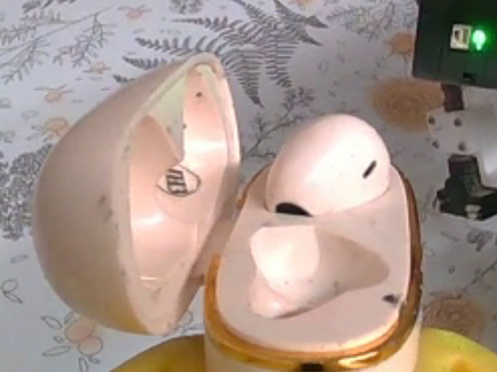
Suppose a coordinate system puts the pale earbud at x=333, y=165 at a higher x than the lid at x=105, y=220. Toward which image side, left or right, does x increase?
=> right
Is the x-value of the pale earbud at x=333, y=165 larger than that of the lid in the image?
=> yes
